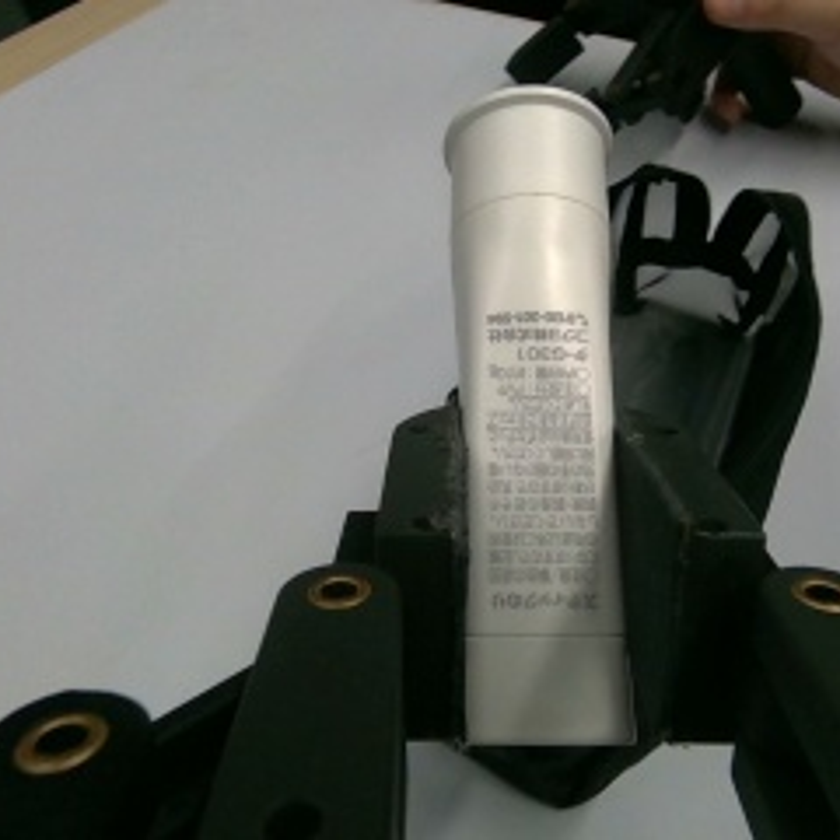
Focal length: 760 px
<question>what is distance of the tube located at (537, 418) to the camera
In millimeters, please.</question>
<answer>It's 97 mm away.</answer>
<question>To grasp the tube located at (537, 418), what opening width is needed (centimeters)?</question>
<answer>I'd estimate 1.9 cm.</answer>
